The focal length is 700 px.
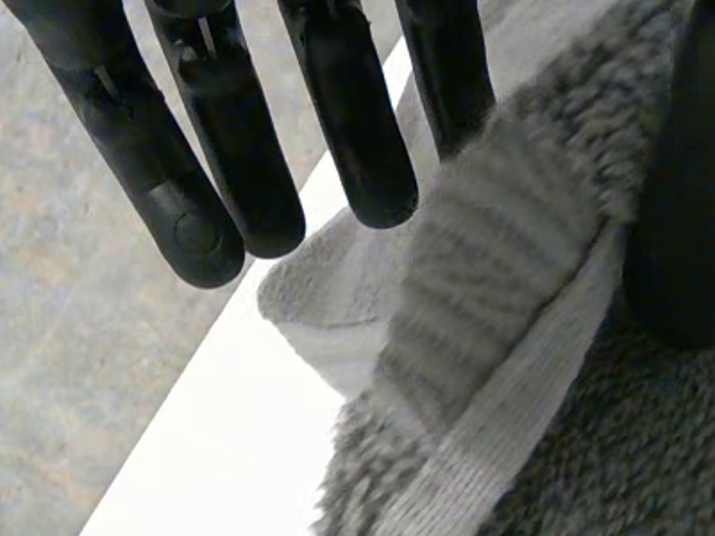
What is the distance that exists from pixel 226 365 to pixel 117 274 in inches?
6.10

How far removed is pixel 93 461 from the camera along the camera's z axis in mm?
660

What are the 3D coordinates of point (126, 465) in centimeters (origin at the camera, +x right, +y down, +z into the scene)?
(-21.2, 18.2, 65.5)

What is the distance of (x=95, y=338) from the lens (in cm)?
65.3

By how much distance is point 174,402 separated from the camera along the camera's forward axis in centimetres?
63.8

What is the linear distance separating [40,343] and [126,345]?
71mm

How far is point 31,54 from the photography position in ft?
2.035

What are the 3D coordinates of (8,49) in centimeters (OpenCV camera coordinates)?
(-29.0, -18.2, 61.5)

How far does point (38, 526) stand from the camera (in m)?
0.649

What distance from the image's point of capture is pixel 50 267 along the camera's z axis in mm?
637

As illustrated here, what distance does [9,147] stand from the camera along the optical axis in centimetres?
62.0

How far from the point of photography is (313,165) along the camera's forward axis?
70.6cm

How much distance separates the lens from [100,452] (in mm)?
662

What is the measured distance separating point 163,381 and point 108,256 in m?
0.127

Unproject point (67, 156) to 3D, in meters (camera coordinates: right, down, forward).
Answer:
(-0.251, -0.097, 0.635)
